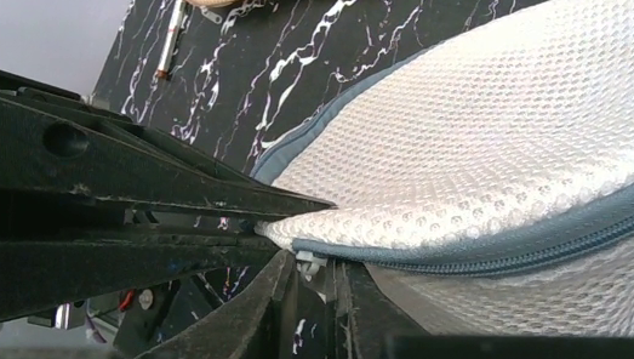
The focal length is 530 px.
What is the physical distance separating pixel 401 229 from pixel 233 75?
392mm

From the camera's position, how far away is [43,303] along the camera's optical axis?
126 mm

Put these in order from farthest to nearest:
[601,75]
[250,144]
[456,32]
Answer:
[250,144]
[456,32]
[601,75]

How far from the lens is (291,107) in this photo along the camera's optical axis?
1.382ft

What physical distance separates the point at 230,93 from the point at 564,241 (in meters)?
0.404

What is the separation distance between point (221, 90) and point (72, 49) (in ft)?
1.099

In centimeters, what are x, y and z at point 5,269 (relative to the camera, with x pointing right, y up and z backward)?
(-7.0, -2.0, -12.0)

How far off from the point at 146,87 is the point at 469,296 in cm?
54.8

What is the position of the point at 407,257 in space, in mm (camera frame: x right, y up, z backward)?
(22, -19, -125)

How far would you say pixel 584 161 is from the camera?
0.402 ft

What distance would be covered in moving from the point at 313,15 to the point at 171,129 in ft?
0.671

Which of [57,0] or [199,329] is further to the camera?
[57,0]

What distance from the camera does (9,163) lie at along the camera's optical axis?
119 mm

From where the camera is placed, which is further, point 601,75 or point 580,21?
point 580,21

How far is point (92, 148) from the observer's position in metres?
0.131

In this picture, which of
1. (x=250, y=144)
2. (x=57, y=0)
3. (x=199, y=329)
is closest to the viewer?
(x=199, y=329)

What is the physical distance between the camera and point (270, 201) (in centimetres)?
15.2

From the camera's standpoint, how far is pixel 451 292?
0.436 ft

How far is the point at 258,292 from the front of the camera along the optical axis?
106mm

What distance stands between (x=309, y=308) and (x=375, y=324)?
0.923ft

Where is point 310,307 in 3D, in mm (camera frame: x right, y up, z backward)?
(-4, -88, -359)

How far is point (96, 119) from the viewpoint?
16.4 cm

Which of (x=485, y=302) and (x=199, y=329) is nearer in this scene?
(x=199, y=329)
